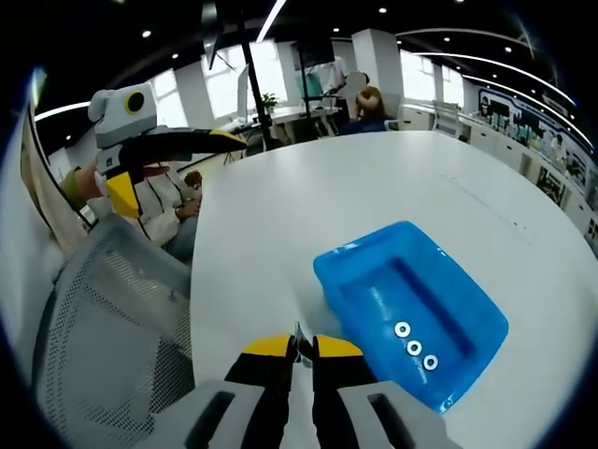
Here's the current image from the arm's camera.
What depth does the camera see pixel <224, 224> at? I need it in meters. Format: JSON Answer: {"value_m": 0.343}
Measure the straight-line distance from pixel <442, 340> to pixel <224, 224>. I need it in meters. Format: JSON Answer: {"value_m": 0.369}
How far is pixel <365, 261> from me, looking through this camera? I need it in meters. Format: JSON Answer: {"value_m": 0.203}
So how far away from us is pixel <442, 340> in this picture? I need it in meters. Format: JSON Answer: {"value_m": 0.138}
Work out which of pixel <422, 133> and pixel <437, 222> is closer to the camera. Format: JSON Answer: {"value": "pixel <437, 222>"}
